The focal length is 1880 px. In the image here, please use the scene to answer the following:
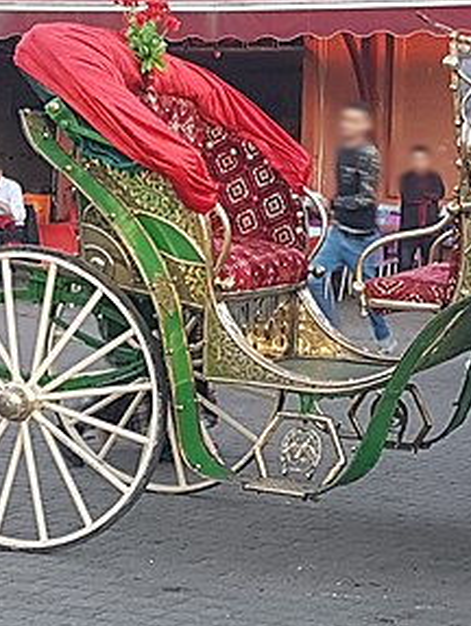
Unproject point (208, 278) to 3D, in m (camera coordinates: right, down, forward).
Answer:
(-0.12, -0.15, 8.13)

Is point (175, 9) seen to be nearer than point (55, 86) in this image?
No

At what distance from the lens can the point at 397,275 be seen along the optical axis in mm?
8014

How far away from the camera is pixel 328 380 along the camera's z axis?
322 inches

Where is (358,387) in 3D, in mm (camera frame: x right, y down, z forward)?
(524, 315, 7987)

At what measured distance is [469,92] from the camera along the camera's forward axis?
7170 mm

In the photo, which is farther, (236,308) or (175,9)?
(175,9)

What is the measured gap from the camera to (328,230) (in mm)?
10095

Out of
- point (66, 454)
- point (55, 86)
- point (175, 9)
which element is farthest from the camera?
point (175, 9)

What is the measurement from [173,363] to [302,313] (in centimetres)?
98

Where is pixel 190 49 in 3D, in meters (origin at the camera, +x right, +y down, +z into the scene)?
(-0.45, -2.66, 19.23)

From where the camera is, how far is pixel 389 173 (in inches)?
574

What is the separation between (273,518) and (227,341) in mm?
1319

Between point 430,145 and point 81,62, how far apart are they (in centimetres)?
717

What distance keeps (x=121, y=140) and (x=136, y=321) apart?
0.76 m

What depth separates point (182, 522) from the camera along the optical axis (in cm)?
901

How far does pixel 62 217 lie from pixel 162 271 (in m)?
12.8

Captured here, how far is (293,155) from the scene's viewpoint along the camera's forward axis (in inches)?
360

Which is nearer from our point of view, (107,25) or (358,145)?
(358,145)

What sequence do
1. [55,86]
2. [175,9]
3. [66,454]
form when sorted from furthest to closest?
[175,9] > [66,454] > [55,86]

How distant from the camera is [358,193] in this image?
917 centimetres

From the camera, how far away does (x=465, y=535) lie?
28.7 feet

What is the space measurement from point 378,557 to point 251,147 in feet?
7.00
